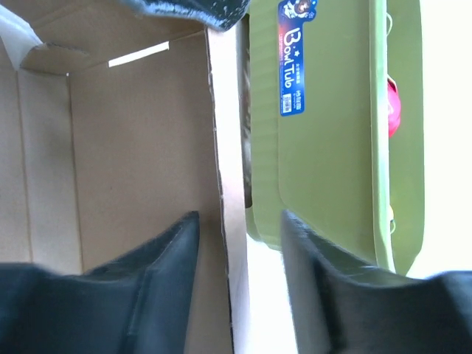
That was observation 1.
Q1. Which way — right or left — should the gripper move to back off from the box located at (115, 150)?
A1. right

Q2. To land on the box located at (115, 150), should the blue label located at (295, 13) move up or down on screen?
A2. down

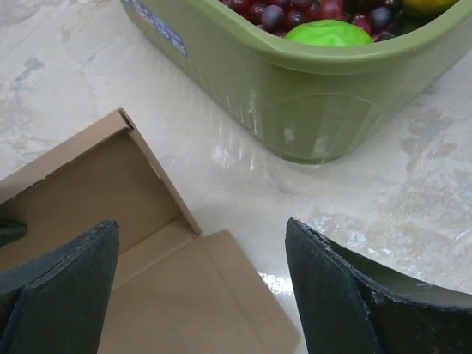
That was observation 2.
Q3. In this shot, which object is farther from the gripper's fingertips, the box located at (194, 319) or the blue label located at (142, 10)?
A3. blue label

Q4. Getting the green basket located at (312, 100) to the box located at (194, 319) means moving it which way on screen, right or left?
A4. left

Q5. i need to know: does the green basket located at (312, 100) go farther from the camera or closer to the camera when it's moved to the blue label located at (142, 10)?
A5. farther

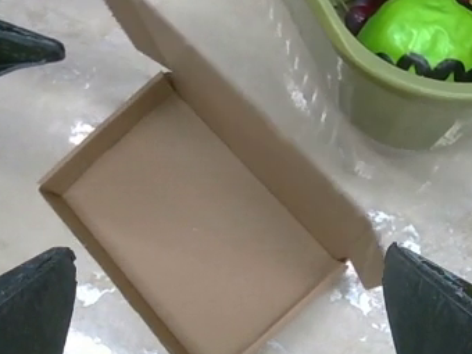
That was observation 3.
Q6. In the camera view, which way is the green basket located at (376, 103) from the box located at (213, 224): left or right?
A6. right

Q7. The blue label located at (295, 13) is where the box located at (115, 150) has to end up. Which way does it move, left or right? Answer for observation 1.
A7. right

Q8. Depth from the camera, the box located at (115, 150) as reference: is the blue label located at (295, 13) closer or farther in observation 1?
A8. farther

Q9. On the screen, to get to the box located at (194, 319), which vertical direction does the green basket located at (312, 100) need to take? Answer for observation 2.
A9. down

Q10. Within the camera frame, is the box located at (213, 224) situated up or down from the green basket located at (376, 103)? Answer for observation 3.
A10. down

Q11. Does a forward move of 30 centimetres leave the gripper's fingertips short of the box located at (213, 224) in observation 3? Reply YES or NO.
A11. NO

